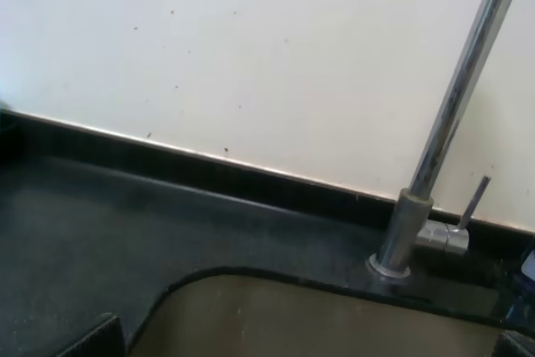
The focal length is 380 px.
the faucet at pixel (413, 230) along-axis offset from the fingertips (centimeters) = 26.8
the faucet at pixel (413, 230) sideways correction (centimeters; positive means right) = +9.5
